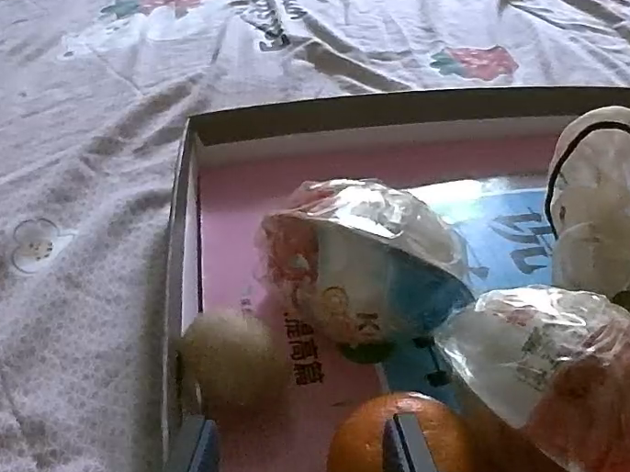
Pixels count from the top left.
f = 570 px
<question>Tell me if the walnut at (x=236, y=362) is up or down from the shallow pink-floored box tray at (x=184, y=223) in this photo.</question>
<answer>down</answer>
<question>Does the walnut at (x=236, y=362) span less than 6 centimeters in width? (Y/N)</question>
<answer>Y</answer>
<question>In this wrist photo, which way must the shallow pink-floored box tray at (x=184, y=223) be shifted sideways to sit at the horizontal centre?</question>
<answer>right</answer>
